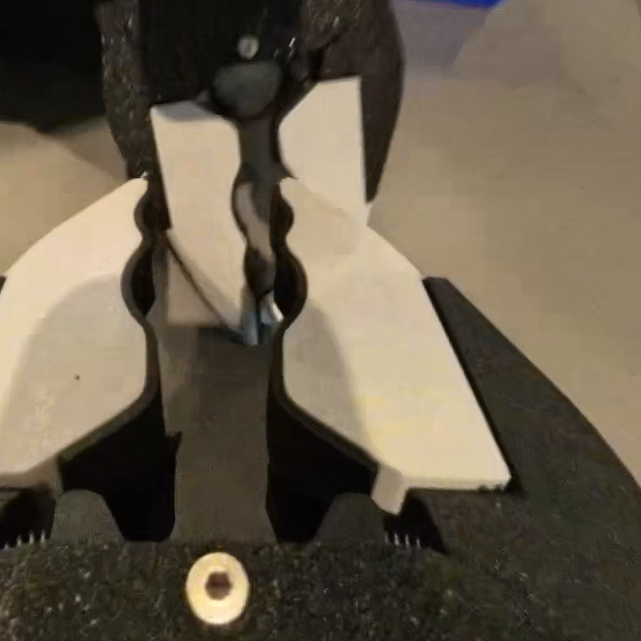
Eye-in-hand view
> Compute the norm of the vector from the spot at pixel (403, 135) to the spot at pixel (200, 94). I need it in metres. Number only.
0.160
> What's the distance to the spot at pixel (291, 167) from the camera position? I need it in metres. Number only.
0.163
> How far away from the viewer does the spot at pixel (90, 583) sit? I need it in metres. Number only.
0.050
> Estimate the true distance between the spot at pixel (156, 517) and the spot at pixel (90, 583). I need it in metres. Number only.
0.127
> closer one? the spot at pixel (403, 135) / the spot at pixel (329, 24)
spot at pixel (329, 24)
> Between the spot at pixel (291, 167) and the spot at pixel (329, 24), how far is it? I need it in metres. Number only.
0.044
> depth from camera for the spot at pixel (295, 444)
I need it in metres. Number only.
0.075
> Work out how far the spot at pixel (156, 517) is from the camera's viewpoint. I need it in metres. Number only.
0.168
